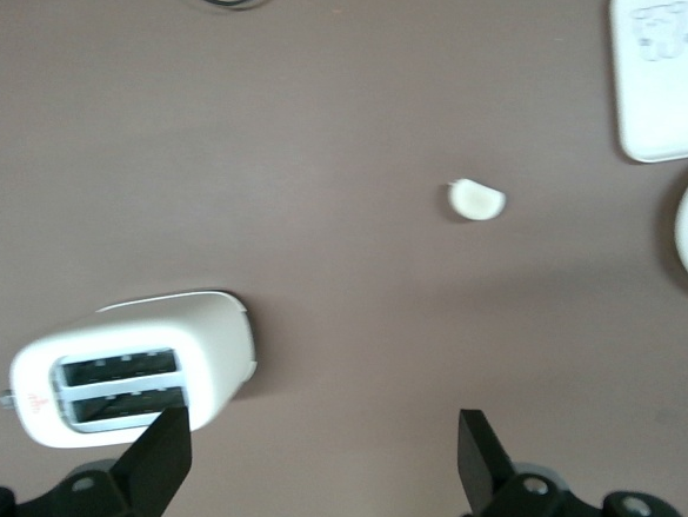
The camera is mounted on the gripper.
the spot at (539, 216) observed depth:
58.2 centimetres.
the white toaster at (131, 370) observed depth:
50.6 centimetres.
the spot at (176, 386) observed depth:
49.5 centimetres.
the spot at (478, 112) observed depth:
57.3 centimetres.
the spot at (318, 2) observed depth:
57.1 centimetres.
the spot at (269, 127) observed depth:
59.3 centimetres.
